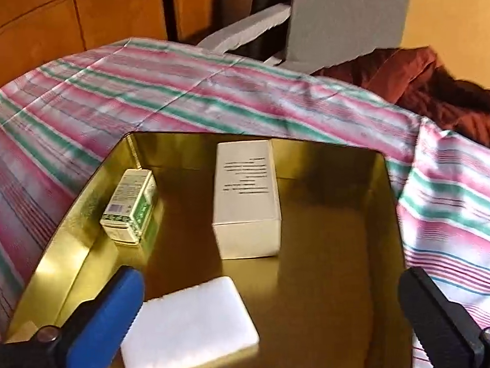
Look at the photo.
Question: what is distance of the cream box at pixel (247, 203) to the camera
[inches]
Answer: The cream box at pixel (247, 203) sits about 9.4 in away.

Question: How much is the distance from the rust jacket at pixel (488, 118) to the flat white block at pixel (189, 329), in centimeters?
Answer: Somewhere around 55.6 cm.

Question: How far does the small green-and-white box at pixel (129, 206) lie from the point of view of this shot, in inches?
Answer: Maybe 10.4 in.

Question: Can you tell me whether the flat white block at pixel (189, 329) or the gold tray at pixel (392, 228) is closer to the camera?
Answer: The flat white block is closest.

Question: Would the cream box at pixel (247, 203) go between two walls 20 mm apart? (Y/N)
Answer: N

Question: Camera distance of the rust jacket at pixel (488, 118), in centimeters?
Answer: Estimated at 44.6 cm.

